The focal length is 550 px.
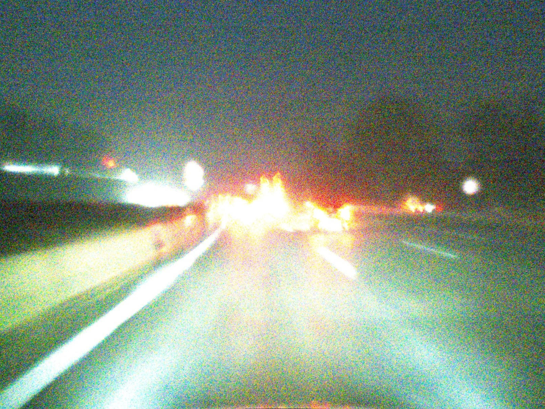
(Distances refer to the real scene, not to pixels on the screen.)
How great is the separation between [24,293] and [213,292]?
10.2ft

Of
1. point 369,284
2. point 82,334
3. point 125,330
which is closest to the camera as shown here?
point 82,334

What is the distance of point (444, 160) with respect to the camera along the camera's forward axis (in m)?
35.8

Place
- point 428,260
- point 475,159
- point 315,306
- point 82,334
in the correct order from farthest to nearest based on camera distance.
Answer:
point 475,159 → point 428,260 → point 315,306 → point 82,334

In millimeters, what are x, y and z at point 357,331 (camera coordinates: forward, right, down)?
(6696, 1033, 1472)

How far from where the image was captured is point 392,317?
7.43 meters

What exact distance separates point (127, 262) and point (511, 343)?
28.6ft

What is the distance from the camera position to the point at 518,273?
12.0m

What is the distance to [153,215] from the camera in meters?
20.9

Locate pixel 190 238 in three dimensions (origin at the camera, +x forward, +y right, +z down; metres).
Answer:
(36.40, -5.43, 2.14)

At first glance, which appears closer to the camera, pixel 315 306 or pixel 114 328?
pixel 114 328

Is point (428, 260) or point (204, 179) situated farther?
point (204, 179)

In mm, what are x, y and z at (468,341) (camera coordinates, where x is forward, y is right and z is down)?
(6167, 2200, 1469)

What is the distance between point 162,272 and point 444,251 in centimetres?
949

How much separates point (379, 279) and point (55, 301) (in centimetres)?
596

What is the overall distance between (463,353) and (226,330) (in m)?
2.74

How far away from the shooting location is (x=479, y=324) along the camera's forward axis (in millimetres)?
7022

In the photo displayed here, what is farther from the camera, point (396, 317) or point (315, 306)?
point (315, 306)

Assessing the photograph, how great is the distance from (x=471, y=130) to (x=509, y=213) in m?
5.73

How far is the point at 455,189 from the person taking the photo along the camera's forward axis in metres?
35.6

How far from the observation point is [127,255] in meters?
13.0

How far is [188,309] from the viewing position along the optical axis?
313 inches

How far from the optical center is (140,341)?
6.29 m
